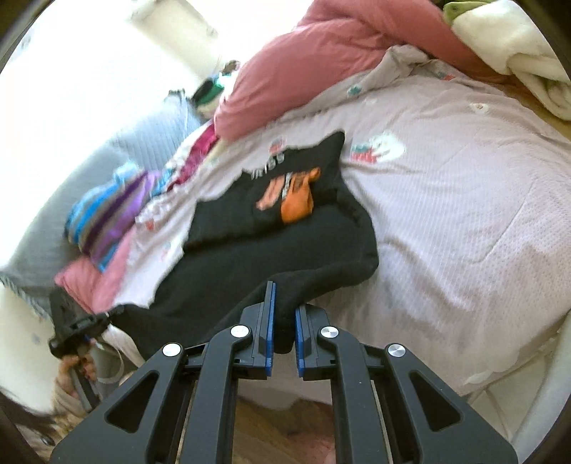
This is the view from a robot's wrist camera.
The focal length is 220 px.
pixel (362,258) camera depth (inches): 7.3
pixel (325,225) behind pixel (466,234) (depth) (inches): 4.5
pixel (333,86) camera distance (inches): 18.4
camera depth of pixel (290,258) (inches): 10.3
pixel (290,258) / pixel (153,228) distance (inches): 27.0
